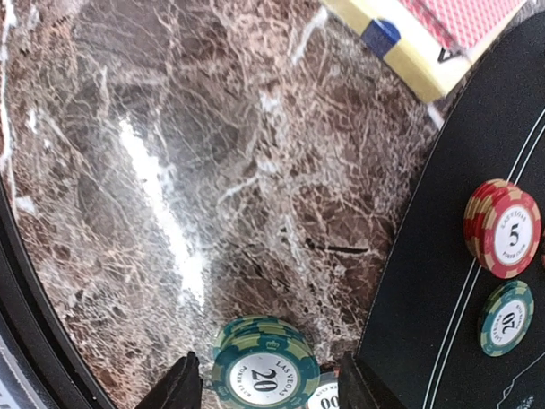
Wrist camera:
Can you tell me which way the gripper should slide sideways to line up with the round red chip seen at <513, 224>?
Right.
For the round red chip seen at <513, 224>, the stationary target, which direction must the green chip seen at <265, 374> be moved horizontally in the image?
Right.
is the green chip seen at <265, 374> down or up from the round red chip seen at <513, 224> in the frame
Down.
